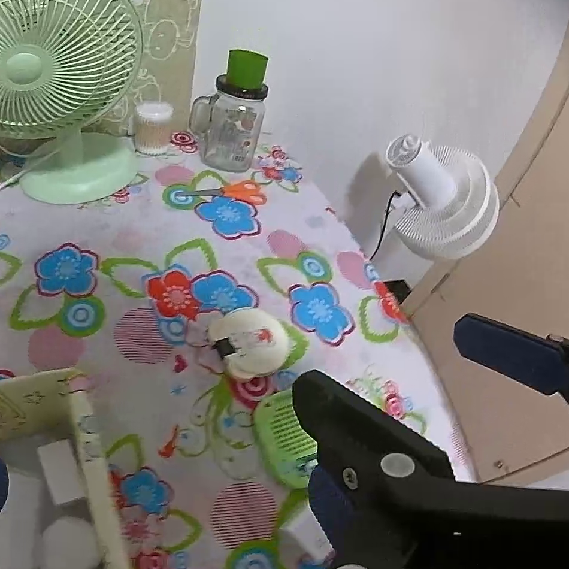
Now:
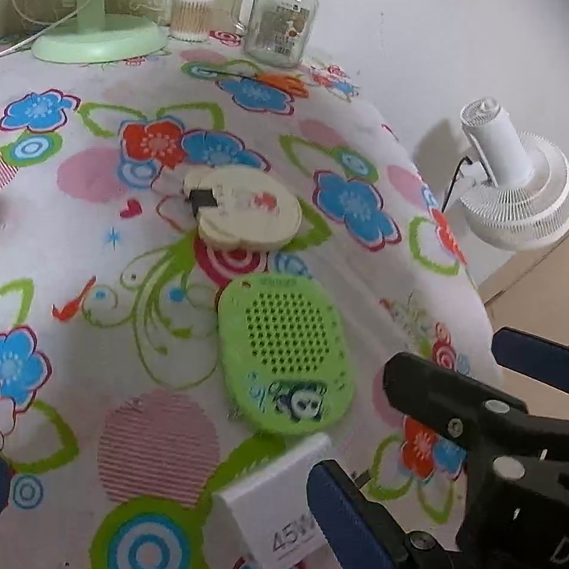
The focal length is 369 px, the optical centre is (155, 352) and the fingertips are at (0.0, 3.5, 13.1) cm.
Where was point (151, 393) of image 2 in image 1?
[231, 485]
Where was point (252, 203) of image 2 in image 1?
[257, 341]
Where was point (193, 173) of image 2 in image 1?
[212, 325]
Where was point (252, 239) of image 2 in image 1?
[264, 371]
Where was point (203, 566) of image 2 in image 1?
[282, 567]
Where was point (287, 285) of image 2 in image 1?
[290, 397]
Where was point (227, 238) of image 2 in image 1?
[249, 375]
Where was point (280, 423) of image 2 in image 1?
[303, 482]
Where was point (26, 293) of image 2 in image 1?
[135, 444]
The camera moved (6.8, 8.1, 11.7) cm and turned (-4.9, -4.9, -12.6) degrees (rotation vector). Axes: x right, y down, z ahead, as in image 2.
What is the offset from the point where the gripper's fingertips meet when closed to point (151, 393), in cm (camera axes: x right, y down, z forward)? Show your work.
Match in image 1: (231, 485)
Lens distortion: too large to triangulate
Depth ≈ 17.7 cm
Right of the camera = (x - centre x) · depth / focal length = (151 - 155) · 17.7 / 369 = -0.2 cm
Down from the camera = (y - centre y) · depth / focal length = (393 - 352) · 17.7 / 369 = 2.0 cm
From the fingertips = (right, down, depth) - fingertips = (-0.2, 2.0, 17.7) - (0.0, 3.5, 13.1) = (-0.2, -1.5, 4.6) cm
Is that point where the fingertips would close? no
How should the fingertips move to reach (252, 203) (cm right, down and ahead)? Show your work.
Match in image 1: (257, 341)
Lens distortion: too large to triangulate
Depth ≈ 21.9 cm
Right of the camera ≈ 6.3 cm
Down from the camera ≈ -9.6 cm
From the fingertips = (right, down, depth) - fingertips = (6.3, -9.6, 21.9) - (0.0, 3.5, 13.1) = (6.3, -13.1, 8.8) cm
Is that point where the fingertips would close? no
